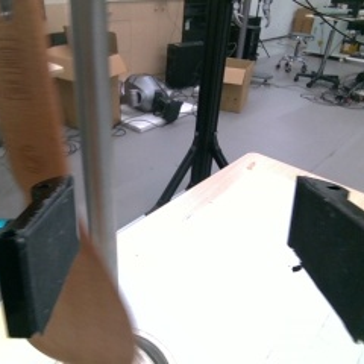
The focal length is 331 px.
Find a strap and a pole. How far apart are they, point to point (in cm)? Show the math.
Strap: at (12, 97), depth ≈ 11.3 cm
Pole: at (91, 114), depth ≈ 18.4 cm
Difference across the image ≈ 1.7 cm
Depth difference = 18.4 − 11.3 = 7.1 cm
Distance = √(difference across the image² + depth difference²) = √(1.7² + 7.1²) = 7.3 cm
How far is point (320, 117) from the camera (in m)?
2.833
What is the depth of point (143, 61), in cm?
322.1
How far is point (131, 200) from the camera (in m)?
1.713
